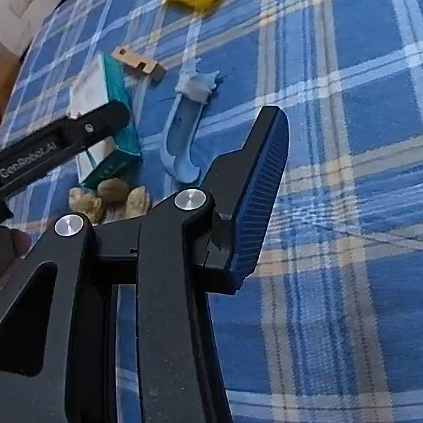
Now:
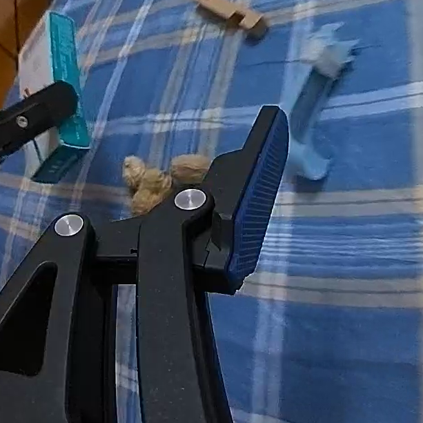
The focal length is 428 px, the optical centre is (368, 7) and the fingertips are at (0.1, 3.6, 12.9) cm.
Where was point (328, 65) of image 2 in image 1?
[196, 93]
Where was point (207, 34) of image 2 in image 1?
[125, 85]
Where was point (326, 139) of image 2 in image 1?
[198, 151]
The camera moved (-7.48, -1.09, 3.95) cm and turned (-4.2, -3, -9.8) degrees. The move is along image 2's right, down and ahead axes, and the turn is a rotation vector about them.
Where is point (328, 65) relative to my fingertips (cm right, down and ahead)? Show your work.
Same point in image 1: (196, 93)
Lens distortion: too large to triangulate
Estimated depth ≈ 19.8 cm
Right of the camera = (x − centre x) × depth / focal length = (328 − 368) × 19.8 / 428 = -1.9 cm
Down from the camera = (y − centre y) × depth / focal length = (65 − 7) × 19.8 / 428 = 2.7 cm
From the fingertips = (right, down, depth) − fingertips = (-1.9, 2.7, 19.8) − (0.1, 3.6, 12.9) = (-2.0, -0.9, 6.9) cm
Between the fingers? no
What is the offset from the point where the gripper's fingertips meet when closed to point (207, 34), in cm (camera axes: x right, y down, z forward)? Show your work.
Same point in image 1: (125, 85)
Lens distortion: too large to triangulate
Estimated depth ≈ 26.1 cm
Right of the camera ≈ -10.4 cm
Down from the camera ≈ 1.8 cm
From the fingertips = (right, down, depth) − fingertips = (-10.4, 1.8, 26.1) − (0.1, 3.6, 12.9) = (-10.5, -1.8, 13.2) cm
Between the fingers? no
